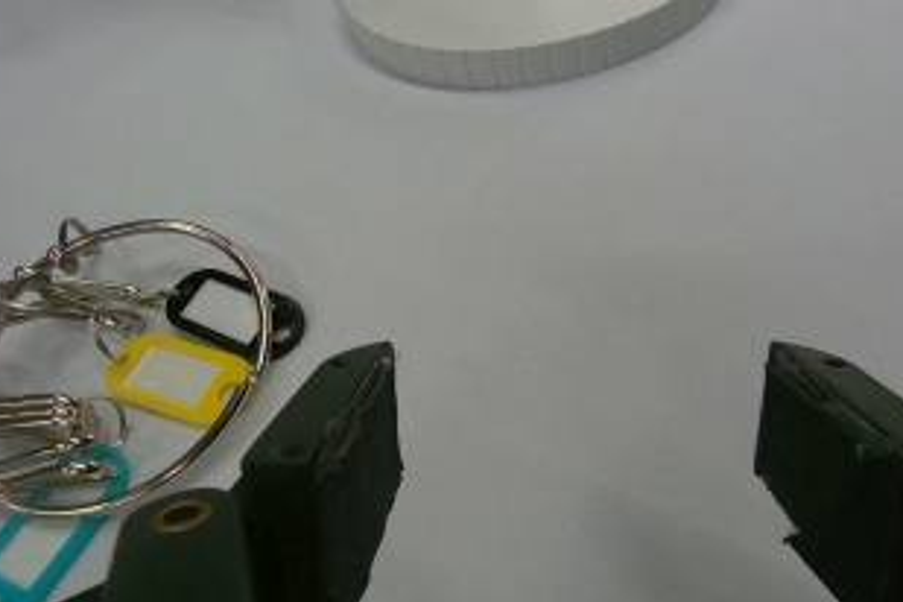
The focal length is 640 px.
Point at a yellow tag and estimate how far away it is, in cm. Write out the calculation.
Pixel: (176, 375)
Endpoints: (165, 412), (188, 343)
Apparent span = sqrt((188 - 165)^2 + (412 - 343)^2) = 73 px
Actual span: about 2.1 cm
Distance = focal length * actual span / apparent span = 640 * 2.1 / 73 = 18.4 cm
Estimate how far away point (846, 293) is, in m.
0.166
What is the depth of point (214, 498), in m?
0.070
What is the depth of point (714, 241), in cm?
18.1
